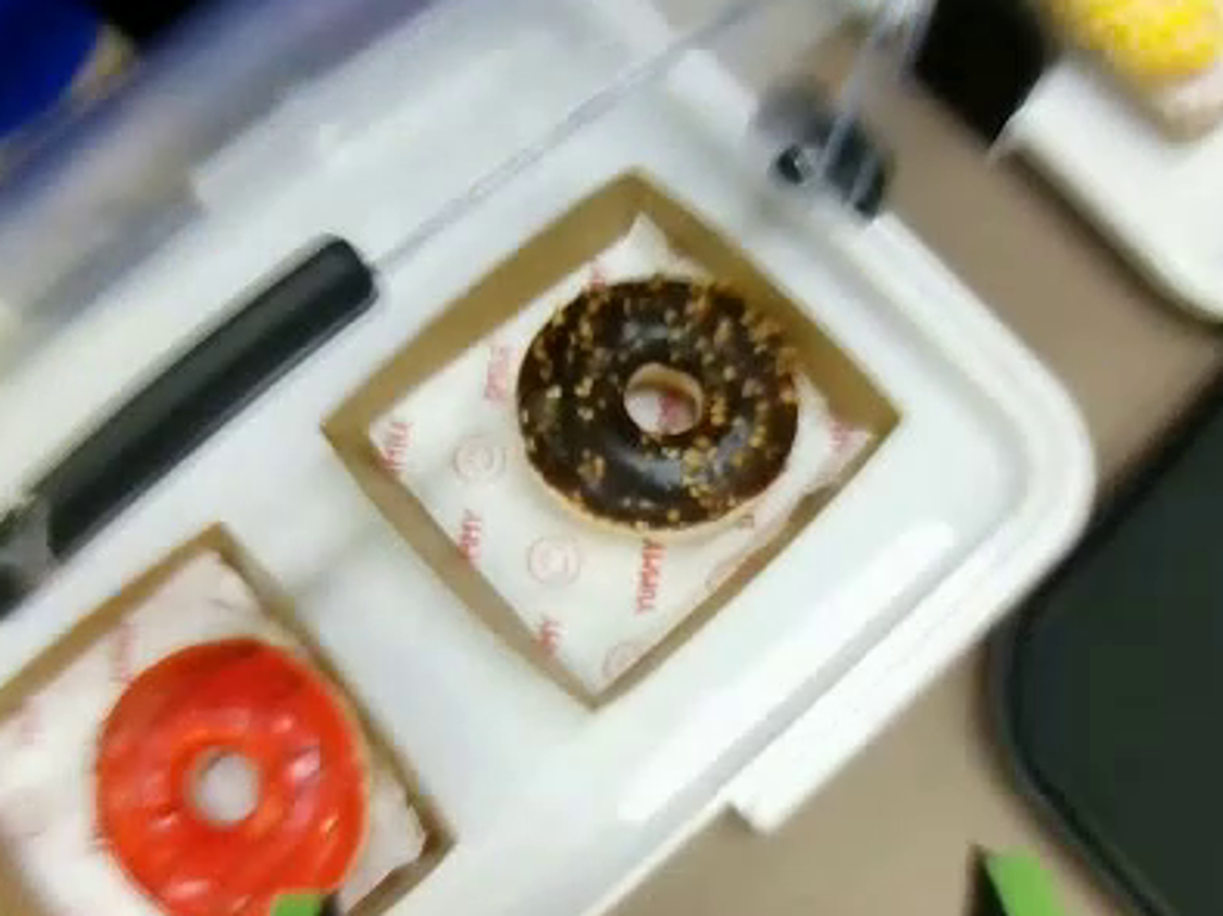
If a vertical line is drawn on the image halfway between the red glazed donut @ (218, 700) and the chocolate donut @ (687, 336), is the red glazed donut @ (218, 700) to its right or left?
1) left 2) right
Answer: 1
Suppose the robot spins its wrist half a turn around the camera's viewing axis. Would the red glazed donut @ (218, 700) then appear left or right of the chocolate donut @ (687, 336)?
1) left 2) right
Answer: 2
